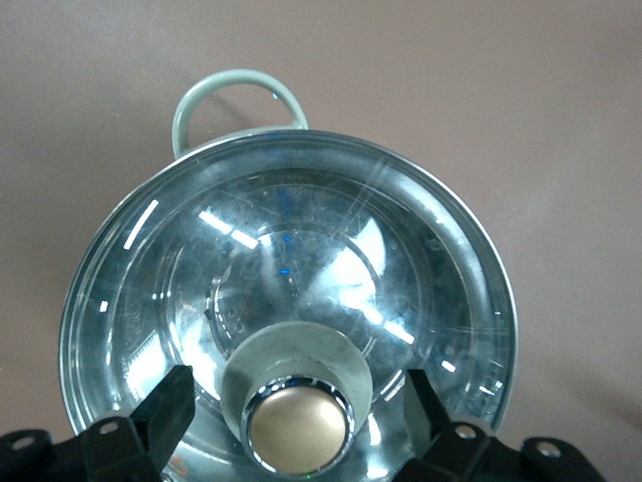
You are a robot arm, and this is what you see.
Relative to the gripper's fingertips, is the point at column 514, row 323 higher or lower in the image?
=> Higher.
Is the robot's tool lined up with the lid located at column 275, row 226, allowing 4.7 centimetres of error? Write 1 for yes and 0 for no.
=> 0
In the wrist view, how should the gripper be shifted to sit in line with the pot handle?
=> Left: 4.9 centimetres and up: 13.7 centimetres.
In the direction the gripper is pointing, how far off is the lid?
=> Around 7.6 centimetres.
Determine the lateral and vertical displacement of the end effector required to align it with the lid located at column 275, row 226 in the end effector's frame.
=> Left: 1.9 centimetres and up: 6.7 centimetres.
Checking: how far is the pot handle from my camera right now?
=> Around 19.1 centimetres.
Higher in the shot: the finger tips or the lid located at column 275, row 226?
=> The lid located at column 275, row 226.
